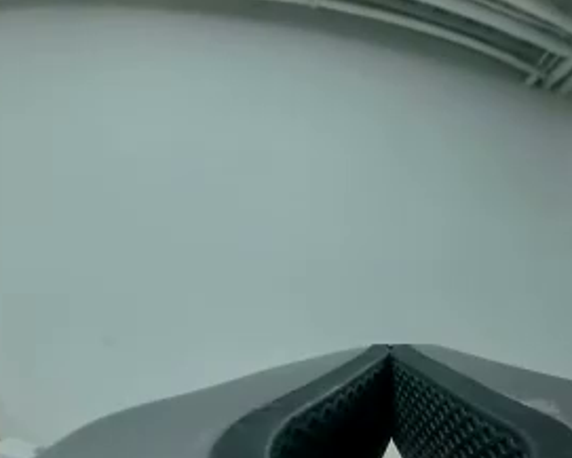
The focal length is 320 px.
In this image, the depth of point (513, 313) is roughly 105.6 centimeters.
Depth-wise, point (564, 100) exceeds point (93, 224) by 41.3 centimeters.
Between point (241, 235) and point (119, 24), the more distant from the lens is point (119, 24).
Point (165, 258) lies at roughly 105.2 centimeters from the camera.
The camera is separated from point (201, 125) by 120.1 centimeters.
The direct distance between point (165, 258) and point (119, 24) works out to 114.5 centimeters.
